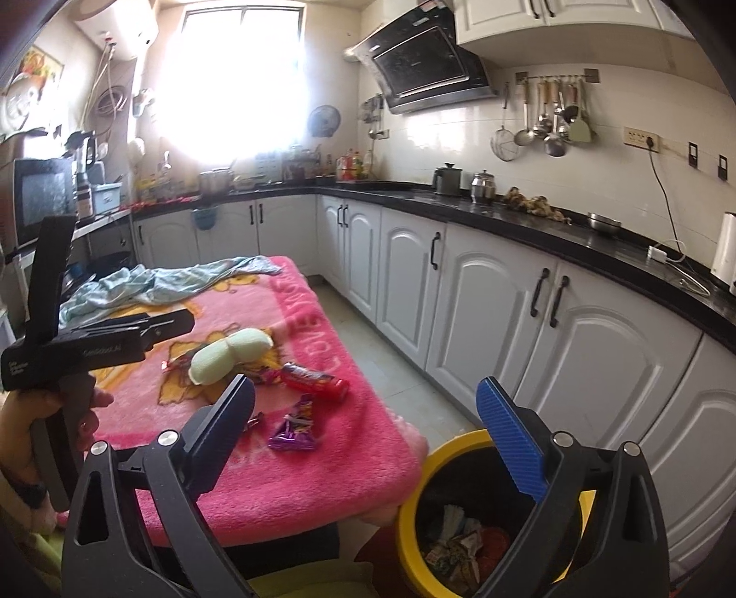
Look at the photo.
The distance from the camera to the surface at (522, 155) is 1.01 m.
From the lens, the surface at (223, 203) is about 1.53 m away.
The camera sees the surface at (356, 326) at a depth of 1.57 m.
